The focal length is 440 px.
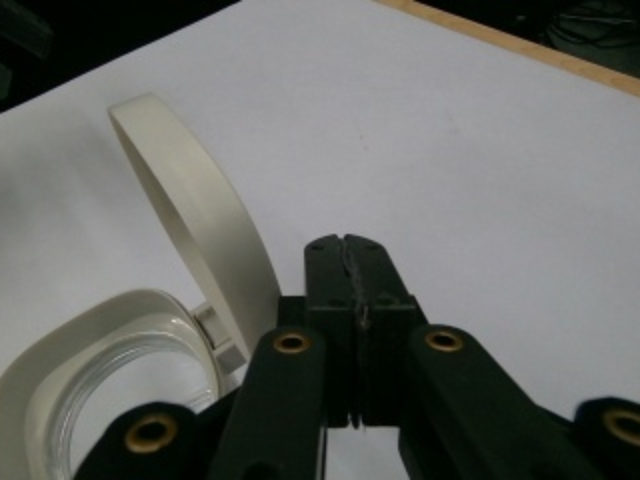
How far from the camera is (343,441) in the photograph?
216 millimetres

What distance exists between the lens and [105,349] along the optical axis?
164 millimetres

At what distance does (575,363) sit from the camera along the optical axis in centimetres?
22.9

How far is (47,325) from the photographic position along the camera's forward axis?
282 millimetres

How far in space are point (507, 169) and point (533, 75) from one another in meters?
0.122

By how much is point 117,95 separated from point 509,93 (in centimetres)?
38.0

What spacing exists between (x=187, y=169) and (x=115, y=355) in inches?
4.46

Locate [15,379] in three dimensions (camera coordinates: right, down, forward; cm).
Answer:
(-10.6, 4.8, 14.5)

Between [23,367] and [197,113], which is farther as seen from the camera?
[197,113]

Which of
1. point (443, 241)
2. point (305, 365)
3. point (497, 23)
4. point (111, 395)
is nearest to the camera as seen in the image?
point (305, 365)

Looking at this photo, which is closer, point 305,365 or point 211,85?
point 305,365

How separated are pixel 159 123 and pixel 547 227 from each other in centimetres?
26.1

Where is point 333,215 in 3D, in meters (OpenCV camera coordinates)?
(0.009, -0.018, 0.309)

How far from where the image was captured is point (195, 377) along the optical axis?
9.74 inches

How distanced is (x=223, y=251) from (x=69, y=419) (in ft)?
0.395

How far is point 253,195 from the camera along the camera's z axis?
332mm

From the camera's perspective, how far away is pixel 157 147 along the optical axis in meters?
0.091

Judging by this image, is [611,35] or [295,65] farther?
[611,35]

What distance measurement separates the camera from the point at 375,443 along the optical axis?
0.704 ft

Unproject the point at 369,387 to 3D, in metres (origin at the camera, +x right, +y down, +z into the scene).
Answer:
(0.009, 0.027, 0.079)

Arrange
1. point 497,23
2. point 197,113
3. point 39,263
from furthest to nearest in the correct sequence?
point 497,23 → point 197,113 → point 39,263

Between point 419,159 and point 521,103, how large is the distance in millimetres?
106

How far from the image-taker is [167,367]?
0.832 feet
